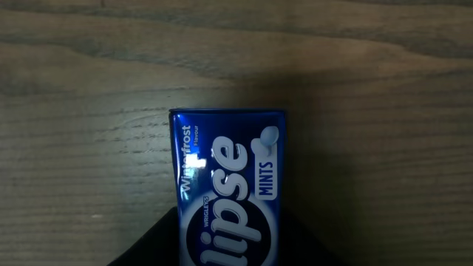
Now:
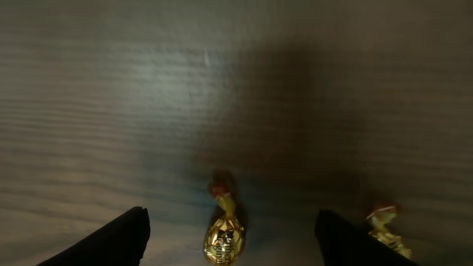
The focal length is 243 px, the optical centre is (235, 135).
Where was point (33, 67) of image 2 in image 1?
out of view
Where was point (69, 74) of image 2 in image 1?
out of view
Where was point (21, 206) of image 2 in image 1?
out of view
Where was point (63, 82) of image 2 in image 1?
out of view
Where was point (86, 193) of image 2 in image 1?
out of view
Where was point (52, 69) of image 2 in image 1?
out of view
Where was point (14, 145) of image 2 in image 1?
out of view
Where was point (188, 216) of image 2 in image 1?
out of view
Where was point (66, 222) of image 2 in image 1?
out of view
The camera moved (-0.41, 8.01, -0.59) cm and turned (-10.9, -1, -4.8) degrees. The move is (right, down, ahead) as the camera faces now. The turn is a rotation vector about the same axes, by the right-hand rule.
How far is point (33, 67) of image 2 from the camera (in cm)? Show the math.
In image 1: out of view, so can't triangulate
Depth ≈ 12.0 cm
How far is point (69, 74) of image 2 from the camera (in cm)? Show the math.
In image 1: out of view, so can't triangulate
Depth ≈ 11.9 cm
